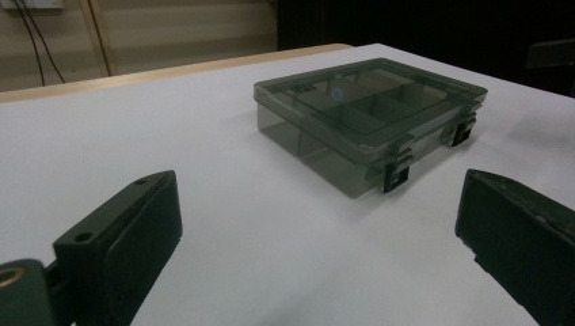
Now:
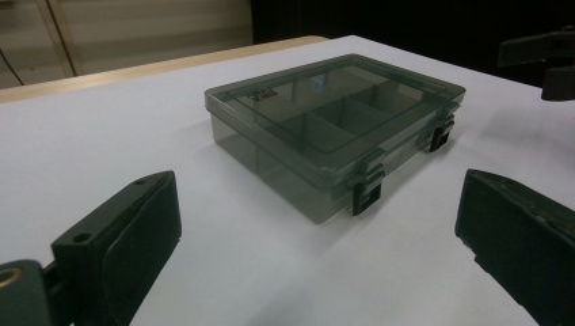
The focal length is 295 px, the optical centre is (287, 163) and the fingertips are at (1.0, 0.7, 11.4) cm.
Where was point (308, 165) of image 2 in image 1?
[348, 143]
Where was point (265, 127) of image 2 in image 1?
[310, 113]
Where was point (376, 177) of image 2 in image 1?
[405, 159]
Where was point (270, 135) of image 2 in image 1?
[315, 119]
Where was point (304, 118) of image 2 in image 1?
[341, 109]
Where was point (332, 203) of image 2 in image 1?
[366, 182]
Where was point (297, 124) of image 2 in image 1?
[335, 113]
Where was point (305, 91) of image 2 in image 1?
[340, 88]
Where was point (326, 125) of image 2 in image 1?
[360, 114]
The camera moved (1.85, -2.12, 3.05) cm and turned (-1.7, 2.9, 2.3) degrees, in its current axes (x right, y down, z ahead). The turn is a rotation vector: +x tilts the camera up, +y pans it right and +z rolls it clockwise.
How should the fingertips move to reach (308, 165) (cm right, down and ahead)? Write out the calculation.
In image 1: (348, 143)
Lens distortion: small
With the camera's turn undone = (348, 143) rotated by (1.7, -2.9, -2.3) degrees = (332, 132)
Shift in y = 132 - 165 = -33 px
Pixels from centre = 132 - 163 = -31 px
Depth = (focal length * move down - pixels from centre * move ahead) / shift = (295 * (-2.12) - (-31) * 3.05) / (-33) = (-625.4 - (-94.55)) / (-33) = -530.85 / (-33) = 16.1 cm
Right of the camera = (x - centre x) * depth / focal length = (308 - 287) * 16.1 / 295 = 1.1 cm
Down from the camera = (y - centre y) * depth / focal length = (165 - 163) * 16.1 / 295 = 0.1 cm
From the fingertips = (right, down, depth) - fingertips = (1.1, 0.1, 16.1) - (1.0, 0.7, 11.4) = (0.1, -0.6, 4.7) cm
If I closed now, would that point be between the fingertips? no
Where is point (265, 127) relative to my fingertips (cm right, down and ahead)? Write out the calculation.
In image 1: (310, 113)
Lens distortion: small
With the camera's turn undone = (310, 113) rotated by (1.7, -2.9, -2.3) degrees = (293, 103)
Shift in x = 293 - 265 = 28 px
Pixels from centre = 293 - 287 = 6 px
Depth = (focal length * move right - pixels from centre * move ahead) / shift = (295 * 1.85 - 6 * 3.05) / 28 = (545.75 - 18.3) / 28 = 527.45 / 28 = 18.8 cm
Right of the camera = (x - centre x) * depth / focal length = (265 - 287) * 18.8 / 295 = -1.4 cm
Down from the camera = (y - centre y) * depth / focal length = (127 - 163) * 18.8 / 295 = -2.3 cm
From the fingertips = (right, down, depth) - fingertips = (-1.4, -2.3, 18.8) - (1.0, 0.7, 11.4) = (-2.4, -3.0, 7.4) cm
If I closed now, would that point be between the fingertips? no
